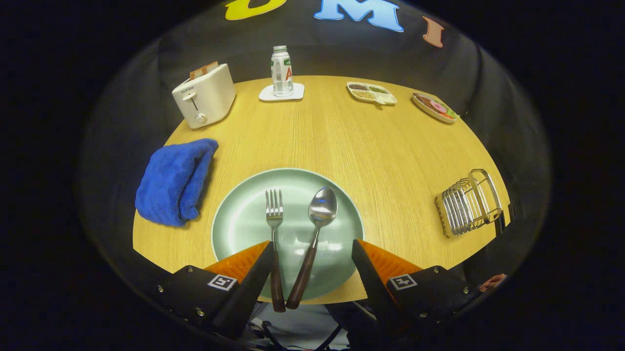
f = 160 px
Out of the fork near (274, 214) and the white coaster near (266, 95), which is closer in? fork
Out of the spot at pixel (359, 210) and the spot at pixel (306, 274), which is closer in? spot at pixel (306, 274)
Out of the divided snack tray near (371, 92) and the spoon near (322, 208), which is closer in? spoon
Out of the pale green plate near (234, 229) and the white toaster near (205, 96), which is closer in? pale green plate
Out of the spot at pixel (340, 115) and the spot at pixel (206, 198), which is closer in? spot at pixel (206, 198)
